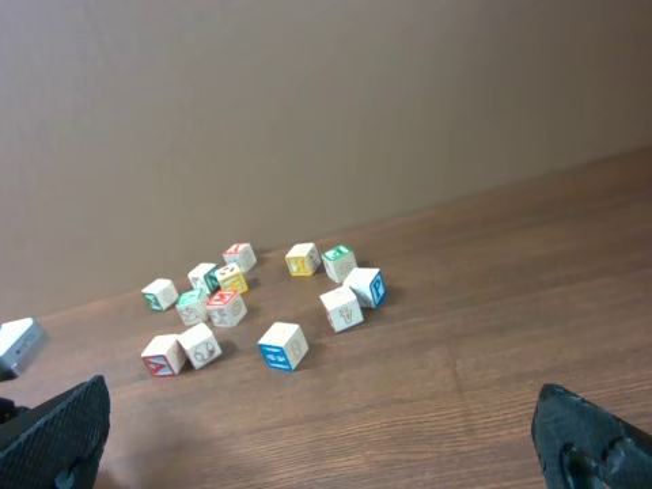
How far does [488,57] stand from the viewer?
0.540 m

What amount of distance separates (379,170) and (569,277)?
0.282 metres

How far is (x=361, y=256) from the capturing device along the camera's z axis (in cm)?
55.0

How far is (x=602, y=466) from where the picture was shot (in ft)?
0.240

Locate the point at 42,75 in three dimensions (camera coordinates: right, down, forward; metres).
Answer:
(-0.348, -0.208, 0.533)

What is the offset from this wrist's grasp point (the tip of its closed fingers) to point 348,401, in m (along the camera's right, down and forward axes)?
(0.019, 0.088, 0.251)

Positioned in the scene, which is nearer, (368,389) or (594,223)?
(368,389)

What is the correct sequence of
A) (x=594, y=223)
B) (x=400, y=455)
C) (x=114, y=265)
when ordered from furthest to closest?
(x=114, y=265) → (x=594, y=223) → (x=400, y=455)

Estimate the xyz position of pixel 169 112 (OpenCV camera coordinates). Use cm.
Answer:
(-20.0, -16.9, 55.7)

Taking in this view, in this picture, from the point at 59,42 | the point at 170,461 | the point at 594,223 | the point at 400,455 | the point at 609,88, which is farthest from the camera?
the point at 609,88

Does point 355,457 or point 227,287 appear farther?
point 227,287

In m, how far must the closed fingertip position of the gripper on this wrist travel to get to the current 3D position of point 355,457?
0.232

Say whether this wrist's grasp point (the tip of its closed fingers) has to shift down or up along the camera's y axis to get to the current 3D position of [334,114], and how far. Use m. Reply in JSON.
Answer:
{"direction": "up", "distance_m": 0.201}

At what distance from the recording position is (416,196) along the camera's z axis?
617 millimetres

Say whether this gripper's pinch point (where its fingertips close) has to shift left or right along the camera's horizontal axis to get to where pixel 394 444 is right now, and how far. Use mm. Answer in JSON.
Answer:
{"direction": "right", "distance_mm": 48}

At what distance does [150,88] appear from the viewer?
544 millimetres

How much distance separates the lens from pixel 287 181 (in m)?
0.603

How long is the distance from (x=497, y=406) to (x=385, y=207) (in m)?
0.363

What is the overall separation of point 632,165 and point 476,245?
252 millimetres

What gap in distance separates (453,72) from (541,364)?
14.80 inches

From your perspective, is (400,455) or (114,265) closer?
(400,455)

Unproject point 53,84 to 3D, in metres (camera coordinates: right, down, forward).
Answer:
(-0.338, -0.198, 0.538)

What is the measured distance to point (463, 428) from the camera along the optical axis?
0.964 feet

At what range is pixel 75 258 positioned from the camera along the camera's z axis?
0.645 meters

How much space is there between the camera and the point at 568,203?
51.8 centimetres

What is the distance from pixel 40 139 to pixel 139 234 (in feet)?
0.570

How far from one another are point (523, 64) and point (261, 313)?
1.443 ft
